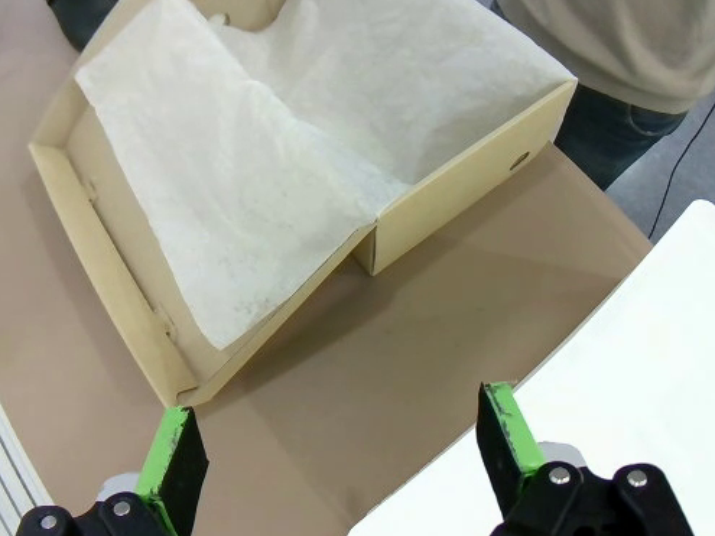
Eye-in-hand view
(1) Tell me if point 527,359 is nearer to the camera than 30 centimeters.
[A] No [B] Yes
Solution: A
(2) What's the z-distance of point 412,385 from the camera?
[A] 20.7 centimeters [B] 42.0 centimeters
Solution: B
(3) Give the depth of point 572,243 relative to the camera.
[A] 21.4 centimeters [B] 46.5 centimeters [C] 100.8 centimeters
Solution: B
(4) What is the distance between point 527,359 and point 572,243, measured point to point?
[A] 1.4 centimeters [B] 12.2 centimeters [C] 6.0 centimeters [D] 2.9 centimeters
Solution: B
